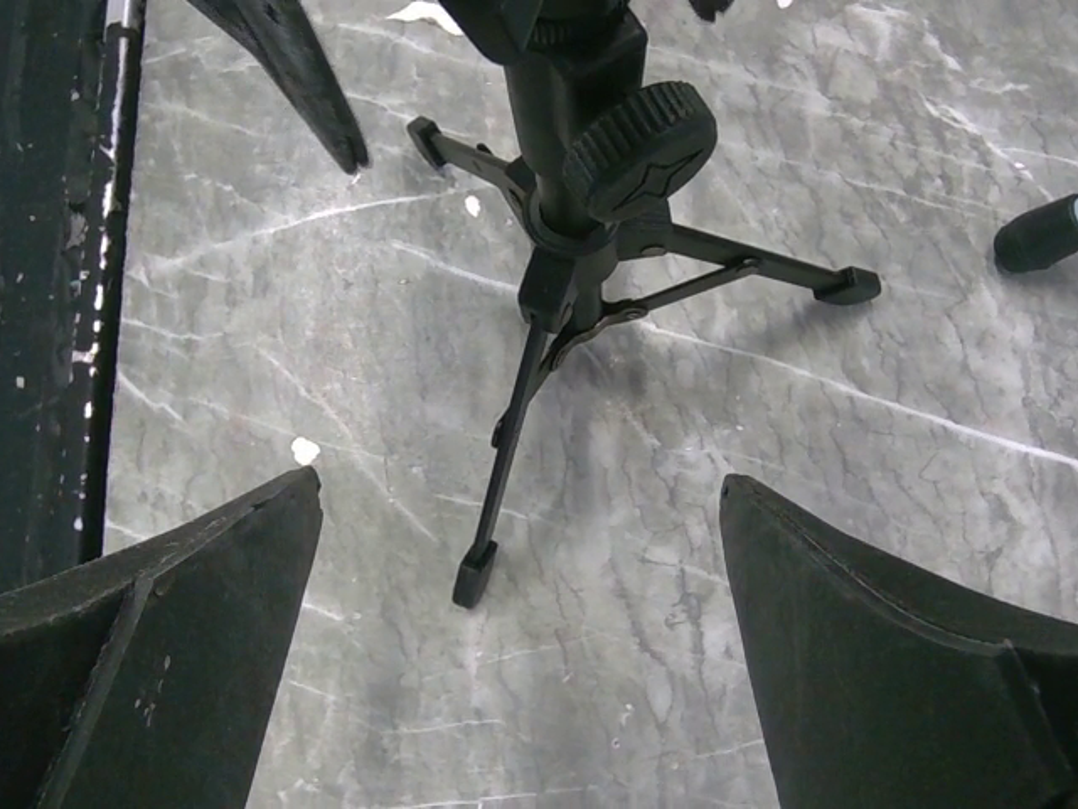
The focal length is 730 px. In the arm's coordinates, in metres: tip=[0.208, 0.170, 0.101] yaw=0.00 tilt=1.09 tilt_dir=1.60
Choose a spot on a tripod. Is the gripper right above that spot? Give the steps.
Tripod: pixel (615, 135)
Going straight down, the gripper lands at: (546, 519)
Error right in the image ≈ 0.022 m
Error up in the image ≈ 0.070 m
Image right, in the arm's axes = (cos(yaw), sin(yaw)) = (cos(0.00), sin(0.00)) = (1.000, 0.000)
Image up, in the arm's axes = (-sin(yaw), cos(yaw)) = (0.000, 1.000)
Move = error right × image right + error up × image up = 0.022 × (1.000, 0.000) + 0.070 × (0.000, 1.000) = (0.022, 0.070) m
Target = tip + move = (0.208, 0.170) + (0.022, 0.070) = (0.230, 0.240) m
Length of the move = √(0.022² + 0.070²) = 0.073 m
Lined up (within 0.02 m)? 0.073 ≥ 0.02, so no
